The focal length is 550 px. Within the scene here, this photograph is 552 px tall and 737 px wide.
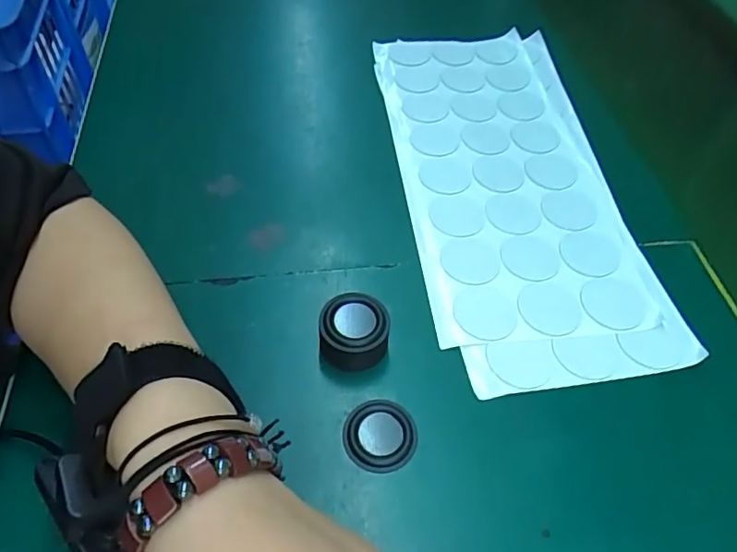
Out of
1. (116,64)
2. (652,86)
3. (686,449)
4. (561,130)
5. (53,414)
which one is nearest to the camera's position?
(53,414)

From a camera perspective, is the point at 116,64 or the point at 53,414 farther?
the point at 116,64

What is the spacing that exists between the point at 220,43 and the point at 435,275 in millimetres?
829

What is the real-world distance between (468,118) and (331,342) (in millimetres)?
233

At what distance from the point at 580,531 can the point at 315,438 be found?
0.14m

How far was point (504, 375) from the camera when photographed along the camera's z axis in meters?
0.31

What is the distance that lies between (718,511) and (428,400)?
152 mm

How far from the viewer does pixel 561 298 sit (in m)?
0.34

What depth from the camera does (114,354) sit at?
0.20m

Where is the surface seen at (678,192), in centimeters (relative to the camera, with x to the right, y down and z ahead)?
(49.2, -13.3, 86.7)

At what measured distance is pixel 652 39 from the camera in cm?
77.3

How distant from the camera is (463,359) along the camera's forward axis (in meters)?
0.32

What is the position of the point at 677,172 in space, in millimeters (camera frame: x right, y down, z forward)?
(481, -162, 850)

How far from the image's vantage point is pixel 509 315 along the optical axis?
13.00 inches

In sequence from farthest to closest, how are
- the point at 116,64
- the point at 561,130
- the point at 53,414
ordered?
1. the point at 116,64
2. the point at 561,130
3. the point at 53,414

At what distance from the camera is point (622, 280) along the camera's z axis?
34.6cm

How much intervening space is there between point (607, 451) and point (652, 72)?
708mm

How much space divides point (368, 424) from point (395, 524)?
0.05 m

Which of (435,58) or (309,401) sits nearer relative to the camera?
(309,401)

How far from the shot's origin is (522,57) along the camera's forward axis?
18.58 inches

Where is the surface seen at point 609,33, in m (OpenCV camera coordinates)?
(0.345, -0.348, 0.783)

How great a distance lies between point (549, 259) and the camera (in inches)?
14.01
